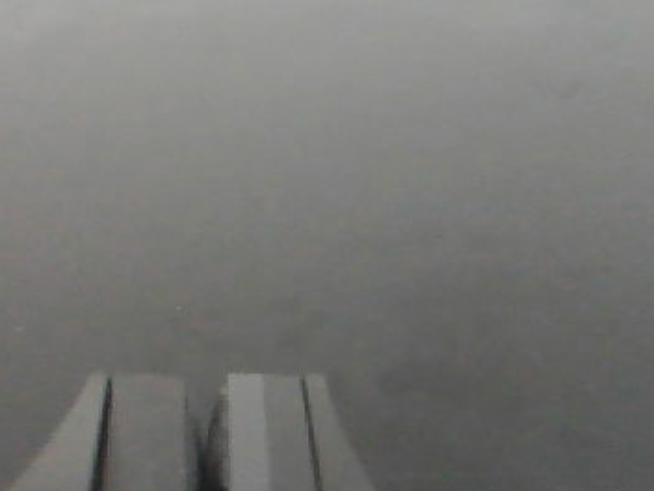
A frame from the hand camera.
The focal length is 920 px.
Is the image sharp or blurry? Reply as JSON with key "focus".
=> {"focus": "blurry"}
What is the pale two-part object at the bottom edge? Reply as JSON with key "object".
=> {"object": "gripper fingers"}
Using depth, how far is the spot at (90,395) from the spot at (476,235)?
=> ~25.2 cm
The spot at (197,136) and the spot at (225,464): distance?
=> It's about 31.8 cm.
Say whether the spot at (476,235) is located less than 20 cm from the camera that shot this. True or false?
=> false
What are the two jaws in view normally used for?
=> Gripping and holding objects
